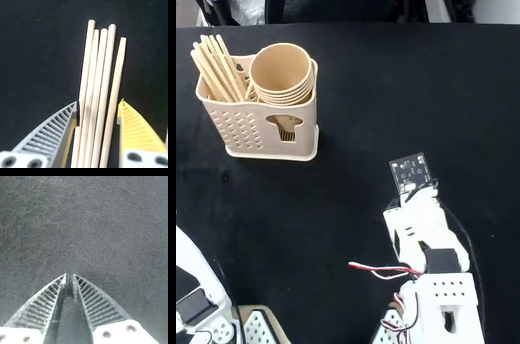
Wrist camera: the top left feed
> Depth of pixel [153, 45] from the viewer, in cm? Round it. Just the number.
13
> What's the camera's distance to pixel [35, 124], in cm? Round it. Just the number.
17
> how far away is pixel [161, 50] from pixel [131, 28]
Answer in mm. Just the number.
31
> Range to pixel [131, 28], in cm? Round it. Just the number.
13
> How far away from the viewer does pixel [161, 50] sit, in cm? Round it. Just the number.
13
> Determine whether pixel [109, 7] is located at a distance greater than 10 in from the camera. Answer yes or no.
No
